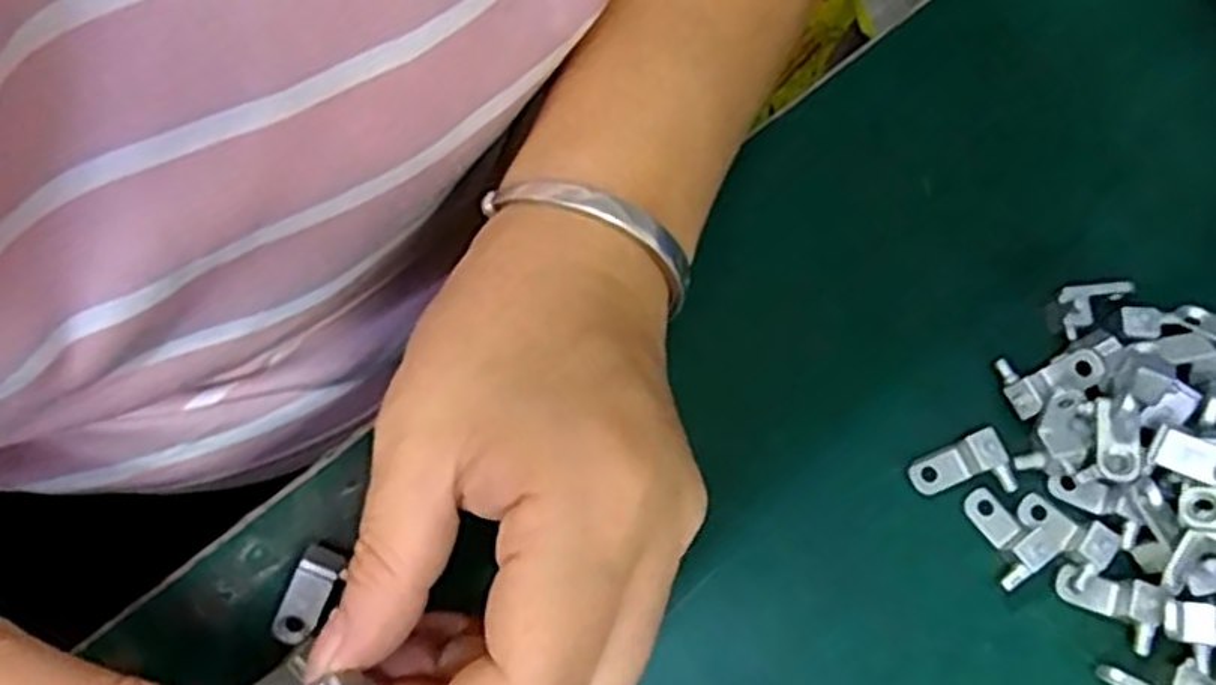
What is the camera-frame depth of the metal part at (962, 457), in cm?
25.2
